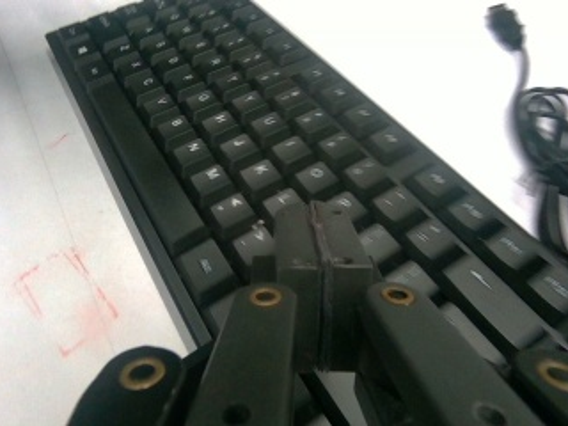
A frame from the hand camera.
How wide is the space bar at [183, 231] from the gripper's point of view?
0.016 m
What is the distance between the camera and the keyboard at [240, 134]?
0.180 m
